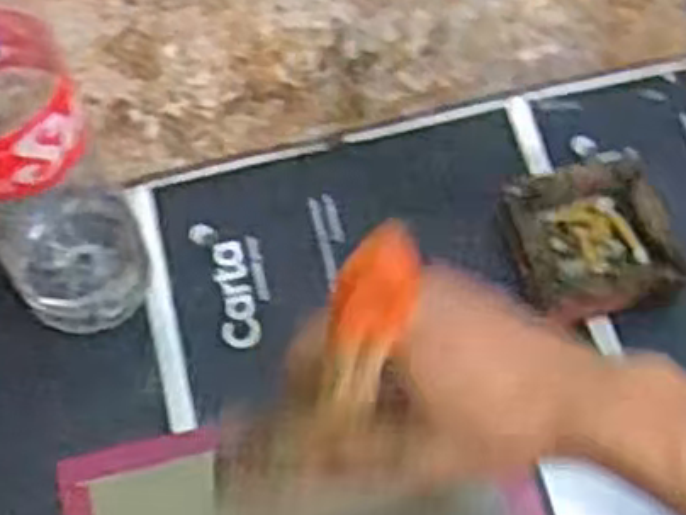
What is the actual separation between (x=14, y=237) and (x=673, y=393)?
52.7cm

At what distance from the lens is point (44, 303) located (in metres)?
0.81

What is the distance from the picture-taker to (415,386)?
1.482 feet

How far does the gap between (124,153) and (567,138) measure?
1.079 feet

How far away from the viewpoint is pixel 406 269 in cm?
39.7

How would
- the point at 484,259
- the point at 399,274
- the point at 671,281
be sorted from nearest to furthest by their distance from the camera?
the point at 399,274 < the point at 671,281 < the point at 484,259

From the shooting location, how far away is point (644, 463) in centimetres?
41.0

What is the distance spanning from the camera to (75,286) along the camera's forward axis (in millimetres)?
816

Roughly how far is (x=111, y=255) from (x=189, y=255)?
0.06 metres

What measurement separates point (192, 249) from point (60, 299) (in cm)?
9.9

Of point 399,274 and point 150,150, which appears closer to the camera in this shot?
point 399,274

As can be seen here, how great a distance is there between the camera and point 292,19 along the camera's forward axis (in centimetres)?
79.8

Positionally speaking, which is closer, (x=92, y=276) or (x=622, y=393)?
(x=622, y=393)

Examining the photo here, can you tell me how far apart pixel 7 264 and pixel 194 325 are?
0.13 meters

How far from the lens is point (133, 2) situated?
0.76 meters

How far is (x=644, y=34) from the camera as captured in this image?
881 mm

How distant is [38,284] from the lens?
32.02 inches

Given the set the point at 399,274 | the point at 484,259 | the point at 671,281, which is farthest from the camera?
the point at 484,259

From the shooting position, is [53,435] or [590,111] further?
[590,111]

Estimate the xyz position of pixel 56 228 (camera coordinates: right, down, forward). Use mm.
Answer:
(-195, -20, 819)

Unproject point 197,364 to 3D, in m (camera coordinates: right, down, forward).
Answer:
(-0.098, 0.073, 0.804)

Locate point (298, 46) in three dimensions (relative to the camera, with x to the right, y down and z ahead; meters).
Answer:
(-0.031, -0.146, 0.822)

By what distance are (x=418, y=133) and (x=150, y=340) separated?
26.4cm
